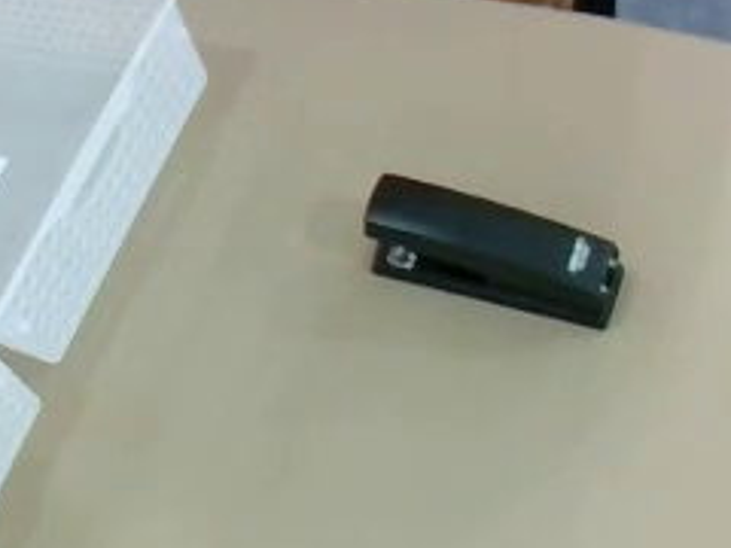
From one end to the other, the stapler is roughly 118 mm.
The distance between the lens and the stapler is 468 mm.
